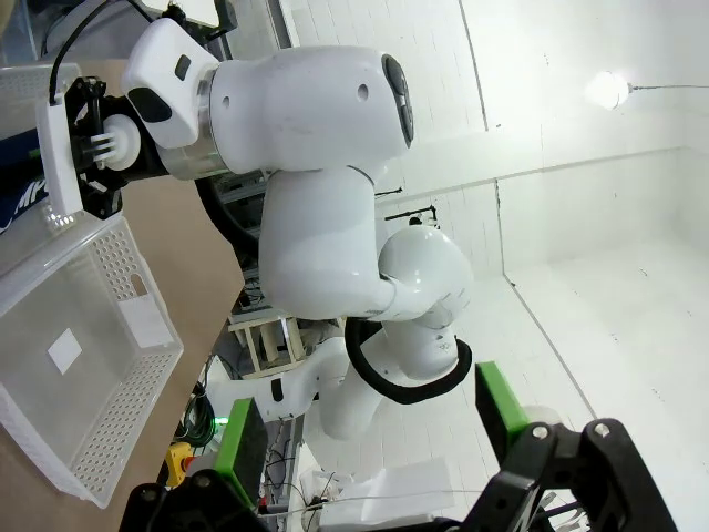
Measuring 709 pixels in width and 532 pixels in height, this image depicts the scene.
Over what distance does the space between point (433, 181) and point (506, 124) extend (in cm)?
99.7

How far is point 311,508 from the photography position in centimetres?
108.4

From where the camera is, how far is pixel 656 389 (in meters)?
2.594

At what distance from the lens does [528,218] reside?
14.152 feet

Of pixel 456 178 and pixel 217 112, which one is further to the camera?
pixel 456 178

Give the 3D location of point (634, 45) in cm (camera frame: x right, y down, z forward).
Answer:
(305.5, -248.2, 312.1)

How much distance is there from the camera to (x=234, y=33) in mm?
3406

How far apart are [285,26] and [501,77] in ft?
7.036

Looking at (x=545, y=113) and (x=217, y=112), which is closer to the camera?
(x=217, y=112)

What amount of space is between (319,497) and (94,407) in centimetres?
96.6

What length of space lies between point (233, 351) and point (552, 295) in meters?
3.378

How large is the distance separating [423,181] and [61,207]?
13.677 feet

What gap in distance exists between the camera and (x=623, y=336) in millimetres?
3248

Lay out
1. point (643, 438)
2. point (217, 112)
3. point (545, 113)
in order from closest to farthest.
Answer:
point (217, 112)
point (643, 438)
point (545, 113)

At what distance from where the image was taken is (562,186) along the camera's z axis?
4.095m

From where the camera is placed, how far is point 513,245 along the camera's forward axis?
14.724ft

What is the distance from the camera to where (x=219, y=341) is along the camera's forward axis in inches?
103.04

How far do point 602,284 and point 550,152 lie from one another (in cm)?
160.0

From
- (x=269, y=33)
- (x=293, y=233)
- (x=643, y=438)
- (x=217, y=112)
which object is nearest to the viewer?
(x=217, y=112)

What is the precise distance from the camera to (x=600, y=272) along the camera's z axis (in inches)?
164.25

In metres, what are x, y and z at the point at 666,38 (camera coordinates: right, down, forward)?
(3.547, -2.672, 2.976)

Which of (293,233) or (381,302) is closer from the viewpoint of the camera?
(293,233)

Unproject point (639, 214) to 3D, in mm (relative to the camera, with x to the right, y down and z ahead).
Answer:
(3599, -736, 4166)
